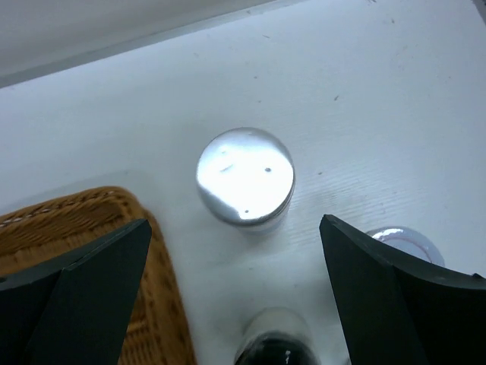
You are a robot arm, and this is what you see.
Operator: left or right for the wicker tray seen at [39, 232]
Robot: I'd say left.
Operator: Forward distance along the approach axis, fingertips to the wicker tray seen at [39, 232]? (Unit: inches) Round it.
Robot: Around 3 inches to go.
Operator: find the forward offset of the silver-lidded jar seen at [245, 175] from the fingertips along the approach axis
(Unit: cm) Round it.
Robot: The silver-lidded jar seen at [245, 175] is 3 centimetres ahead.
